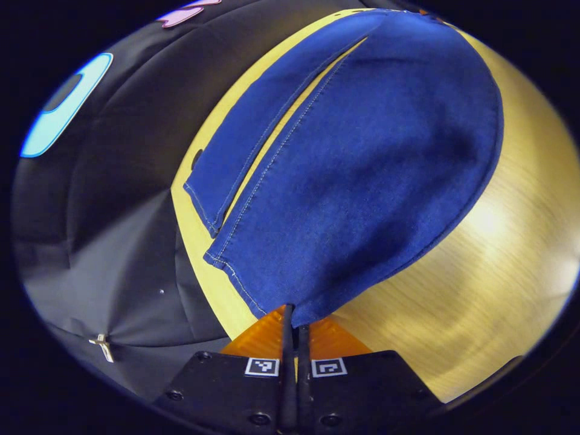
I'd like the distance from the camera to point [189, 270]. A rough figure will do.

500 mm.

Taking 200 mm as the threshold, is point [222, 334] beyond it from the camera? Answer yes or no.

Yes.

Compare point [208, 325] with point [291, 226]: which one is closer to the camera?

Point [291, 226].

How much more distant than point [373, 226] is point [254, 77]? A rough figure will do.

221 mm.

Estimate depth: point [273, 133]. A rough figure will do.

225 mm.

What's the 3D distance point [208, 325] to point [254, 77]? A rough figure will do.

758 mm.

